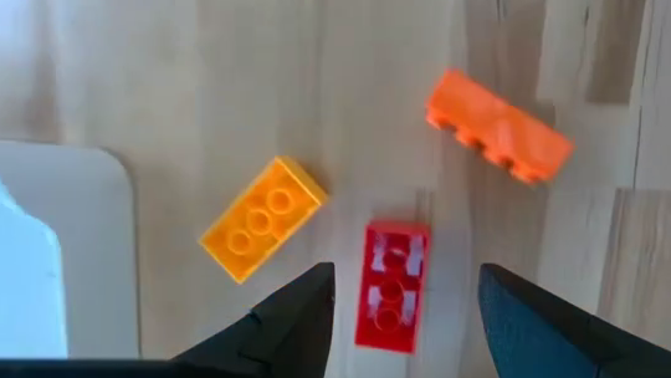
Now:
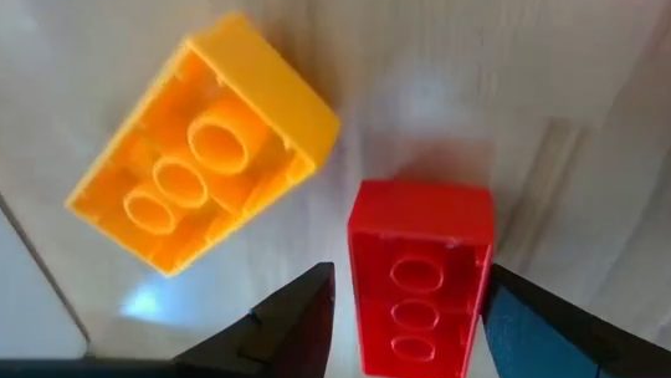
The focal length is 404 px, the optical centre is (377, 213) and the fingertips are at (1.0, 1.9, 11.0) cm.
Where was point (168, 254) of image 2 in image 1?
[242, 267]
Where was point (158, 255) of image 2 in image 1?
[237, 268]
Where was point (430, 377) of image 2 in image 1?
[395, 344]
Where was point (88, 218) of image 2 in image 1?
[209, 248]
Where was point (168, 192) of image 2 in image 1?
[252, 228]
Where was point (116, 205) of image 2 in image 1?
[225, 239]
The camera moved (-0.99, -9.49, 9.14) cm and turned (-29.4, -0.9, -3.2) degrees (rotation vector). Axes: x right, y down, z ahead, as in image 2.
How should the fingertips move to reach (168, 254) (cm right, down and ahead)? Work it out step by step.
Match in image 1: (242, 267)
Lens distortion: small
With the camera's turn undone = (242, 267) rotated by (29.4, 0.9, 3.2) degrees = (243, 44)
Parallax in y = 44 - 254 = -210 px
Pixels from centre = 44 - 213 = -169 px
Depth = (focal length * move down - pixels from centre * move ahead) / parallax = (404 * (-9.49) - (-169) * 9.14) / (-210) = (-3833.96 - (-1544.66)) / (-210) = -2289.3 / (-210) = 10.9 cm
Right of the camera = (x - centre x) * depth / focal length = (168 - 377) * 10.9 / 404 = -5.6 cm
Down from the camera = (y - centre y) * depth / focal length = (254 - 213) * 10.9 / 404 = 1.1 cm
From the fingertips = (right, down, depth) - fingertips = (-5.6, 1.1, 10.9) - (1.0, 1.9, 11.0) = (-6.6, -0.8, -0.1) cm
Between the fingers? no
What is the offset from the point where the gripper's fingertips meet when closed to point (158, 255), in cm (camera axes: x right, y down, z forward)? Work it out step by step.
Match in image 1: (237, 268)
Lens distortion: small
With the camera's turn undone = (237, 268) rotated by (29.4, 0.9, 3.2) degrees = (238, 44)
Parallax in y = 44 - 255 = -211 px
Pixels from centre = 44 - 213 = -169 px
Depth = (focal length * move down - pixels from centre * move ahead) / parallax = (404 * (-9.49) - (-169) * 9.14) / (-211) = (-3833.96 - (-1544.66)) / (-211) = -2289.3 / (-211) = 10.8 cm
Right of the camera = (x - centre x) * depth / focal length = (158 - 377) * 10.8 / 404 = -5.9 cm
Down from the camera = (y - centre y) * depth / focal length = (255 - 213) * 10.8 / 404 = 1.1 cm
From the fingertips = (right, down, depth) - fingertips = (-5.9, 1.1, 10.8) - (1.0, 1.9, 11.0) = (-6.9, -0.8, -0.2) cm
Between the fingers? no
